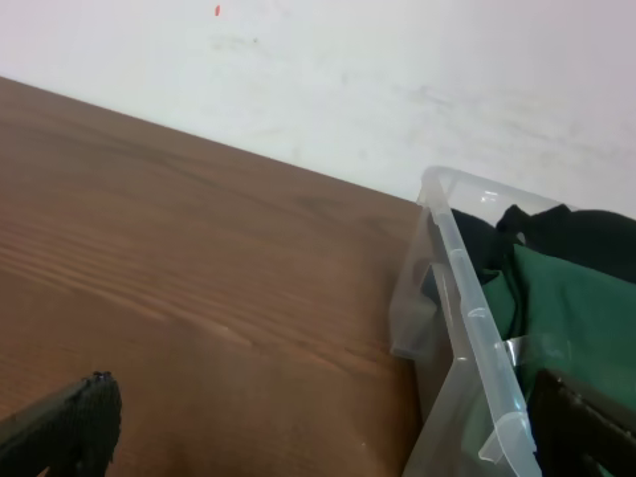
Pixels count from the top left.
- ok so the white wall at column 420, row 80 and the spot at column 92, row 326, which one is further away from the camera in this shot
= white wall at column 420, row 80
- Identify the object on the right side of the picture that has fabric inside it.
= It is a clear plastic bin.
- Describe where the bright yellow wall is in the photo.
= The wall is white, along the top.
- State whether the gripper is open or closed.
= It is open.
